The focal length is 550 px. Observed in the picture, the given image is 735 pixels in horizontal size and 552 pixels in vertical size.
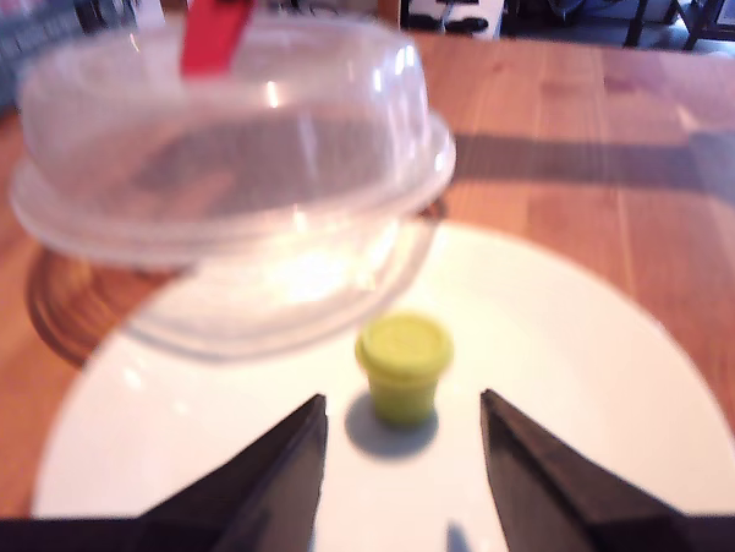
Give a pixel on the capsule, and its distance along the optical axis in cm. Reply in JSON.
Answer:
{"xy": [404, 366], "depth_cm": 16.4}

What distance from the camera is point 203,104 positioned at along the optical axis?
0.192m

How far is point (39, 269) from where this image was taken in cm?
26.7

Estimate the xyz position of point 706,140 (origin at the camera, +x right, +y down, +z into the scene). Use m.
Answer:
(0.219, -0.088, 0.354)

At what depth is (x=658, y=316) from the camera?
0.762 feet

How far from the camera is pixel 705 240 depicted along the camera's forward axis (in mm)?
272

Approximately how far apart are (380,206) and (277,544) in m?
0.141

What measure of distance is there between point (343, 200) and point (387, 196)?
1.8cm

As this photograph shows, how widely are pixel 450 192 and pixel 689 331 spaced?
0.141 metres

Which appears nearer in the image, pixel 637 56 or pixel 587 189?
pixel 587 189

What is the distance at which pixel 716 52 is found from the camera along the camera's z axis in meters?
2.450

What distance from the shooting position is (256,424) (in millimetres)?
185

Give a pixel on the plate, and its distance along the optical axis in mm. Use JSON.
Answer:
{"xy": [572, 378], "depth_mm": 194}

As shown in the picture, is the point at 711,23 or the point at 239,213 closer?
the point at 239,213

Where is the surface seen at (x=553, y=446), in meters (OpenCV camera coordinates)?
(0.034, 0.031, 0.099)

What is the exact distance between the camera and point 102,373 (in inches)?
7.46

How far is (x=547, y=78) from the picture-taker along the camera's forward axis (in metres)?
0.435

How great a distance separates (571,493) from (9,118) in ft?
1.449

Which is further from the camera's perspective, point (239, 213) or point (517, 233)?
point (517, 233)
